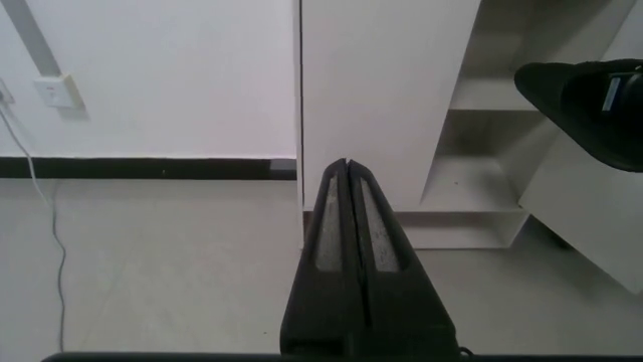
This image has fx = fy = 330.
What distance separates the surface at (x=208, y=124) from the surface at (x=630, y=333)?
That's roughly 1.112 m.
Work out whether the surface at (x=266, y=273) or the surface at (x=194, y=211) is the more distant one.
That would be the surface at (x=194, y=211).
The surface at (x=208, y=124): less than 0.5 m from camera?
No
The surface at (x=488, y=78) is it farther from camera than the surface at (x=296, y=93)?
Yes
